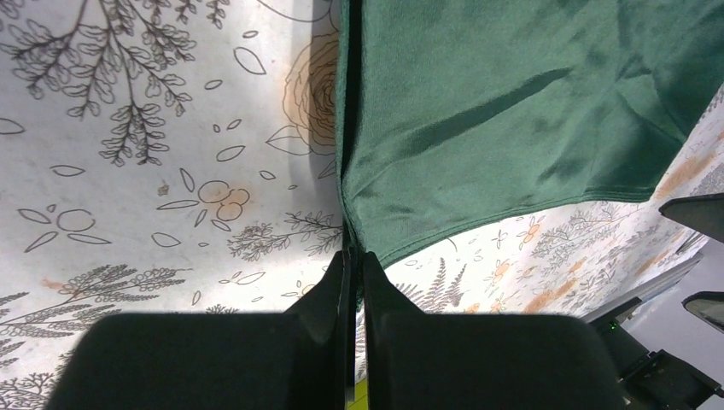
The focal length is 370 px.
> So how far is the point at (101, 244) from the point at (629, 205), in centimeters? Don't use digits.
Thirty-seven centimetres.
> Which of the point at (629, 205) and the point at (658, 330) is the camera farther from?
The point at (658, 330).
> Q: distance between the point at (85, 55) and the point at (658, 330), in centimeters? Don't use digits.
One hundred three centimetres.
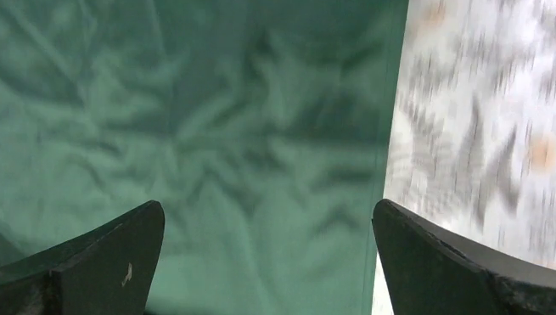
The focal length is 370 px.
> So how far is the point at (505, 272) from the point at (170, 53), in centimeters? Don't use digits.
Twenty-four centimetres.
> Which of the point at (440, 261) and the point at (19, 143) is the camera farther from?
The point at (19, 143).
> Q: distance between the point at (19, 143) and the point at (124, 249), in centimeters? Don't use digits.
Thirty-one centimetres.
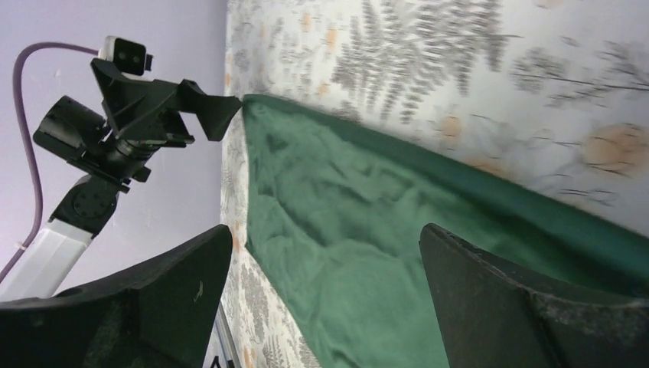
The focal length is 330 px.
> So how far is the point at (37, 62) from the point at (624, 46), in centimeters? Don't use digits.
Seventy-five centimetres.
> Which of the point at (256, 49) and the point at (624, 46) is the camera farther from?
The point at (256, 49).
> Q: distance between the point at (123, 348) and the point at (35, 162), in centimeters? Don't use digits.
Seventy-two centimetres.
